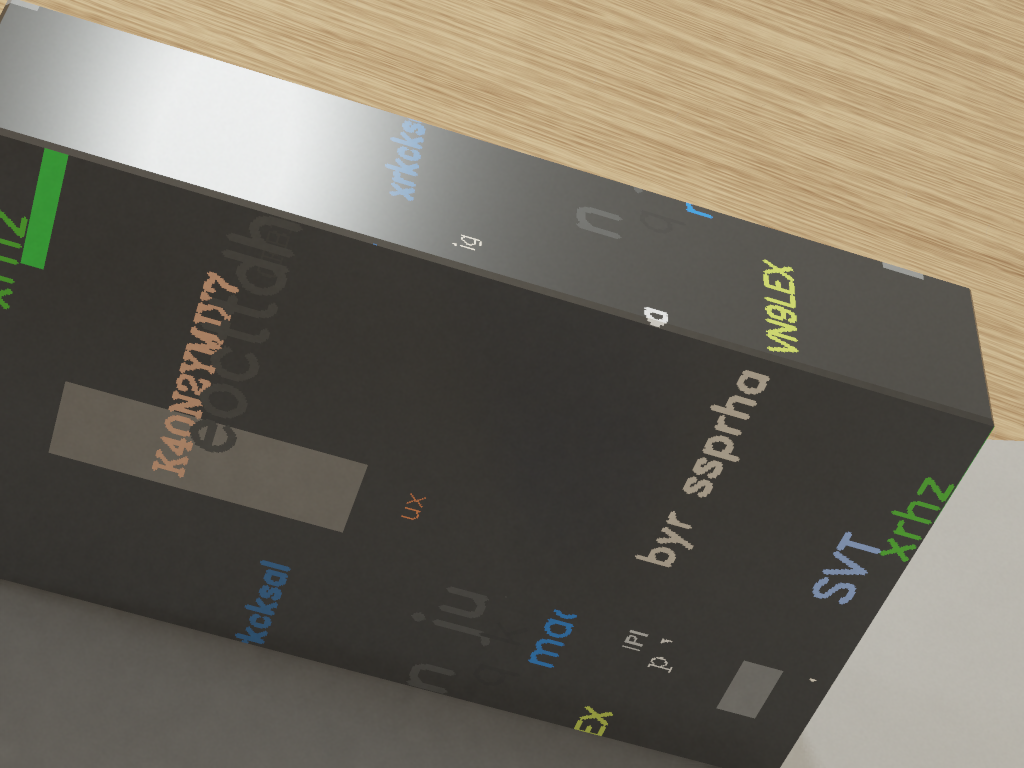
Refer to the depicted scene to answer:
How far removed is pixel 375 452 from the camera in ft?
1.190

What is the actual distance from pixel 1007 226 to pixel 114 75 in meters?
1.854

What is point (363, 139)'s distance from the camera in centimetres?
35.4

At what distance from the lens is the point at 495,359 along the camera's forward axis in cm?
34.8

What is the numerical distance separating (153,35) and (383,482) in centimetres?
158.7

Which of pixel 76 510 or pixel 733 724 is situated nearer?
pixel 76 510

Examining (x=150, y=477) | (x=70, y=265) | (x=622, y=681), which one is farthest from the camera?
(x=622, y=681)

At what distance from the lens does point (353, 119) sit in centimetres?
35.7

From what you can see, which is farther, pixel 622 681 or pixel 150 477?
pixel 622 681

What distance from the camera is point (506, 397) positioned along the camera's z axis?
1.158 feet

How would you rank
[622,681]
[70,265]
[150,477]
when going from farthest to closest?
[622,681], [150,477], [70,265]

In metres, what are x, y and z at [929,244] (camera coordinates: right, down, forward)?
(0.404, -0.135, 2.038)

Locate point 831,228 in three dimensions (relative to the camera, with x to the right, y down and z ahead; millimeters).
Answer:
(304, -148, 2004)

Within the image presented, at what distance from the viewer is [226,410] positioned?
359mm

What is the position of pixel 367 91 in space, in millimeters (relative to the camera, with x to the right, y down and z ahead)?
(-132, -268, 1931)

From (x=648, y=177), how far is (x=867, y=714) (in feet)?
5.117

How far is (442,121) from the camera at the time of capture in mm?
1933

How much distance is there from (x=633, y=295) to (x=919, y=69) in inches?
79.79

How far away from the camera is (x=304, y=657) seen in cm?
39.7

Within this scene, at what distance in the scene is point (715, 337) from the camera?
1.125ft

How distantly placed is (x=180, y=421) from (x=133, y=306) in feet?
0.082
